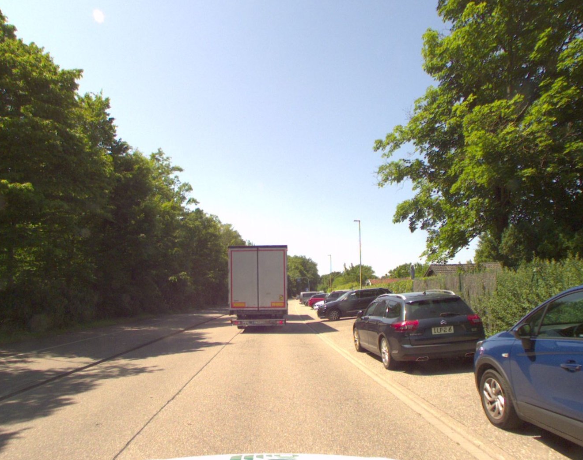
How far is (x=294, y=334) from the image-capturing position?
56.7ft

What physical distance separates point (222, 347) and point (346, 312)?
41.8 feet

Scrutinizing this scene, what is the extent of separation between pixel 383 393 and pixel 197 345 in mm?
8688

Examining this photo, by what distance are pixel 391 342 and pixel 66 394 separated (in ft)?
19.5

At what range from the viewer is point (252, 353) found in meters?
11.2

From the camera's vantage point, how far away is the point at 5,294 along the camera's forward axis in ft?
56.0

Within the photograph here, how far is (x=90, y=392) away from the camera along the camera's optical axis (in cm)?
674

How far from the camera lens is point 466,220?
54.0ft

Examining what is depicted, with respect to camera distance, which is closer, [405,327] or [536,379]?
[536,379]

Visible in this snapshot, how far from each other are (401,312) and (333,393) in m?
2.36

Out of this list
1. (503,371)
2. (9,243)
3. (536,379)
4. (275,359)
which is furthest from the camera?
(9,243)

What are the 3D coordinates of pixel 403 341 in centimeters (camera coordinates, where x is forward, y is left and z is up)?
(784, -201, -203)

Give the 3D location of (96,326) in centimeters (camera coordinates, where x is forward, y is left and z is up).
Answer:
(2096, 1019, -489)

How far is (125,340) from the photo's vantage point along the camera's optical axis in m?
15.5

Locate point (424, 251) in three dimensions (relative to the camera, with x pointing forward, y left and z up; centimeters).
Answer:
(1829, -540, -96)

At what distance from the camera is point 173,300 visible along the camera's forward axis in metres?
41.6

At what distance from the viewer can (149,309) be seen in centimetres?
3206

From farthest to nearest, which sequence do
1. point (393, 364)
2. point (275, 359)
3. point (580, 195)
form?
point (580, 195) > point (275, 359) > point (393, 364)

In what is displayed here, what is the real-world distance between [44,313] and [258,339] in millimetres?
9714

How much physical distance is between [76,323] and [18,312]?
14.5ft

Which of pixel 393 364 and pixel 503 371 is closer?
pixel 503 371

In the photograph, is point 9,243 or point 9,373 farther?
point 9,243

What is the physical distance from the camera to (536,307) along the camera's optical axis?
4310 mm
